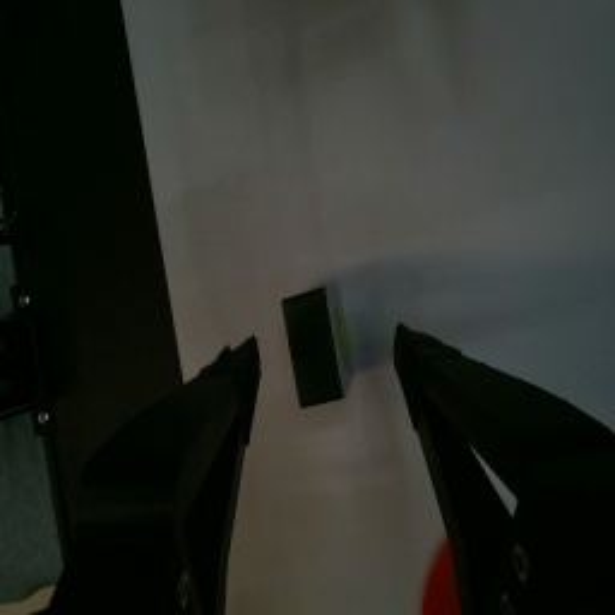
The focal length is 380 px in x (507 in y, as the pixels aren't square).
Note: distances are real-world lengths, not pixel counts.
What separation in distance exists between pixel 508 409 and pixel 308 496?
13.2 centimetres

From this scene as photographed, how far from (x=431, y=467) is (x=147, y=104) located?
195mm

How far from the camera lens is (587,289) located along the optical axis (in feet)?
0.534

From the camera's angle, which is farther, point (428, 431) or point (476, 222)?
point (476, 222)

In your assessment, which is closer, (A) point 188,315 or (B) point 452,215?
(B) point 452,215

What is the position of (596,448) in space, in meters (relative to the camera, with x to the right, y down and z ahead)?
(0.056, 0.020, 0.073)

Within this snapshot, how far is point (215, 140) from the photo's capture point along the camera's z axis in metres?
0.196

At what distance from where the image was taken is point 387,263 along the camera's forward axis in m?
0.181

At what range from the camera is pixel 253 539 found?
203mm

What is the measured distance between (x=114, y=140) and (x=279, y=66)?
0.100 metres

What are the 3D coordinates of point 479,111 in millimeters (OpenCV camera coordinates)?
(77, -67, 168)

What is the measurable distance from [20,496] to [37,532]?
20mm

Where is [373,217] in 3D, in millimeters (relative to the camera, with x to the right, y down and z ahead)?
(31, -33, 181)

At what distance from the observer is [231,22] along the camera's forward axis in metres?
0.191

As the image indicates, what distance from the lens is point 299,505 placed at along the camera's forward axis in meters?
0.196

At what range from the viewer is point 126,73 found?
206mm

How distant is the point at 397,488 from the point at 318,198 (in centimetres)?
11.4

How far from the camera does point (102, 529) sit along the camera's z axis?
69mm

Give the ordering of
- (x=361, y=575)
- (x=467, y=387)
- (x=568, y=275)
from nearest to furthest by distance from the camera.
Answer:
(x=467, y=387)
(x=568, y=275)
(x=361, y=575)

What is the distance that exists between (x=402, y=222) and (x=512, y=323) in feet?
0.199

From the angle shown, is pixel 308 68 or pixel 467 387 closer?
pixel 467 387

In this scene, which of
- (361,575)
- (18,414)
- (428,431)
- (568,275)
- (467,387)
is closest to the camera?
(467,387)

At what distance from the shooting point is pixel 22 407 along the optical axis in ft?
0.717
